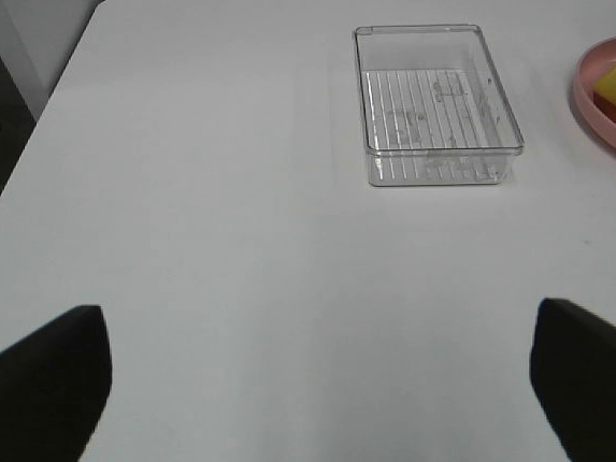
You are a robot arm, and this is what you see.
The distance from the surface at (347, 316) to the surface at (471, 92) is 30.0 centimetres.
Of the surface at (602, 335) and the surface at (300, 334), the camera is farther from the surface at (300, 334).
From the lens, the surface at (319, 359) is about 38.0 centimetres away.
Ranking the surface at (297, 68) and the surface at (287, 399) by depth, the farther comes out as the surface at (297, 68).
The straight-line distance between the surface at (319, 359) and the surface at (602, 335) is 29.4 centimetres.
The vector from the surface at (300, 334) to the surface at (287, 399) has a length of 4.7 centimetres.
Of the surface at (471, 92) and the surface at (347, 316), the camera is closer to the surface at (347, 316).
